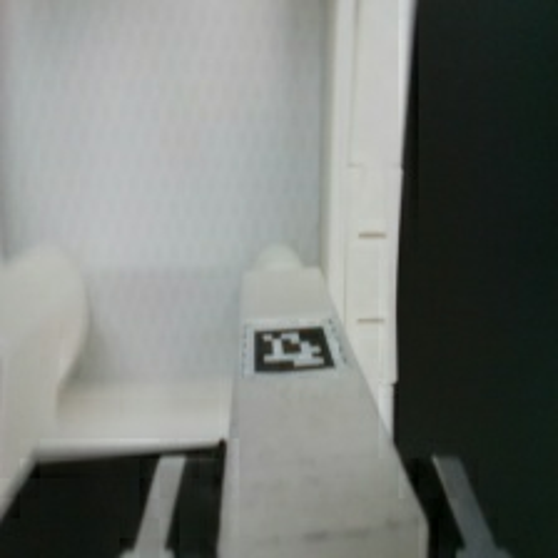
<question>please estimate depth for the clasped leg at pixel x=312, y=424
Answer in cm.</question>
<answer>7.4 cm</answer>
<question>what is distance of pixel x=506, y=442 to the camera
Answer in cm.</question>
<answer>20.3 cm</answer>
<question>In the actual world, the clasped leg at pixel x=312, y=424 is how far from pixel x=188, y=150, in cm?</question>
<answer>12.0 cm</answer>
<question>distance pixel x=506, y=442 and pixel x=469, y=155
Answer in cm.</question>
<answer>8.7 cm</answer>
